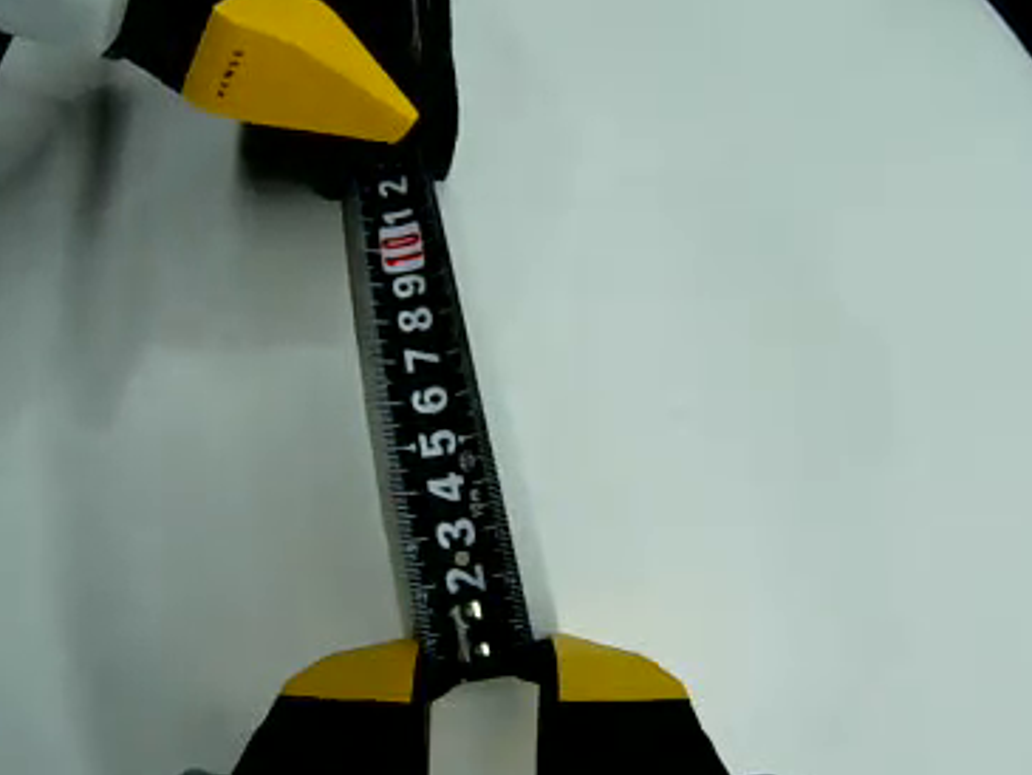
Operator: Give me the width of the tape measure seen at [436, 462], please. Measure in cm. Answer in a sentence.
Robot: A gripper closing on the tape measure seen at [436, 462] needs an opening of about 2.2 cm.
